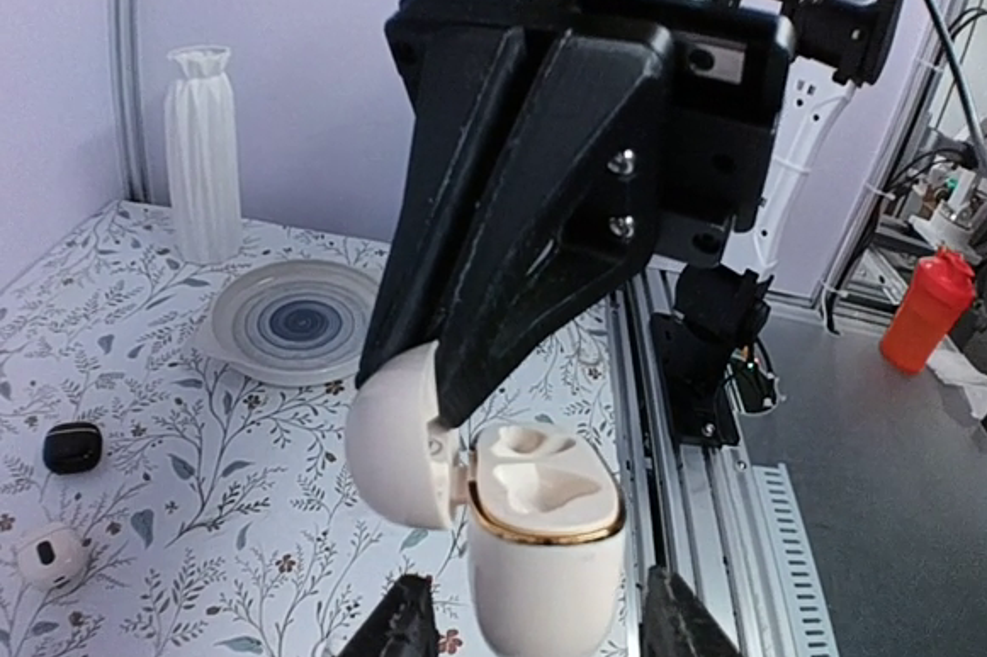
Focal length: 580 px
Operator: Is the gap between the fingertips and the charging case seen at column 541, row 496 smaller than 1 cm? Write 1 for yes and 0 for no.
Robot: 0
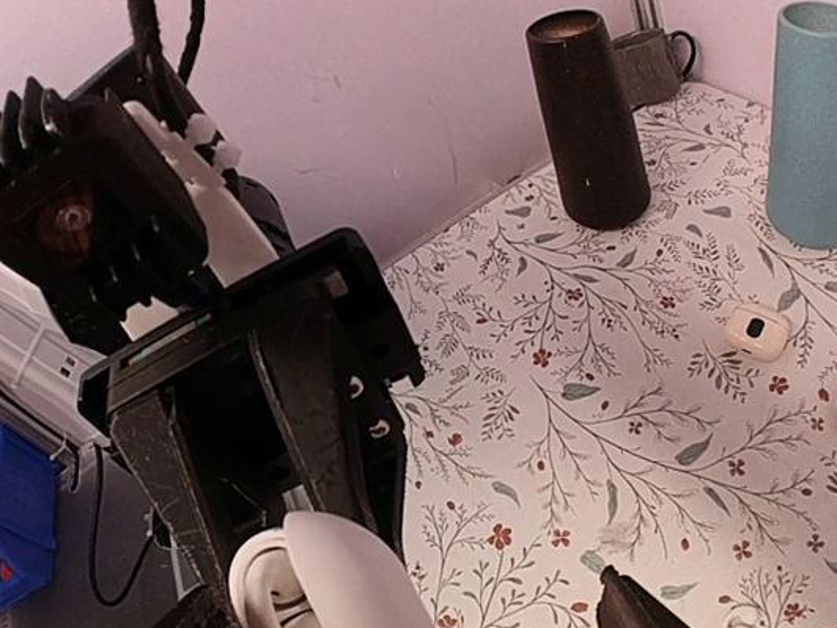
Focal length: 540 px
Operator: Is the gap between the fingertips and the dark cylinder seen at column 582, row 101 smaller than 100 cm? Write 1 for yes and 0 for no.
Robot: 1
